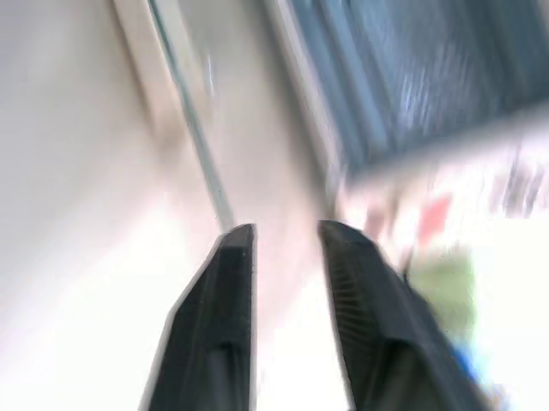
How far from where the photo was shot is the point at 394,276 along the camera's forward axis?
6.8 cm

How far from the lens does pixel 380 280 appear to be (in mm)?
65

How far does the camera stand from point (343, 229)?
0.088 m

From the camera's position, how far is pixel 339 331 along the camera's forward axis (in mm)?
74

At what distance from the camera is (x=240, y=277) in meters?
0.070
